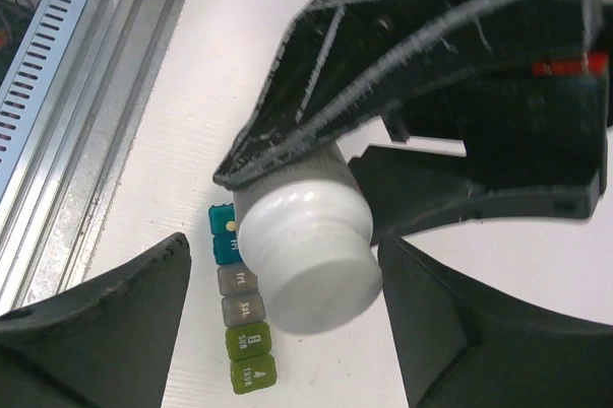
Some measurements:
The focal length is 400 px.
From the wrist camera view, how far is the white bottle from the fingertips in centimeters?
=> 2.6
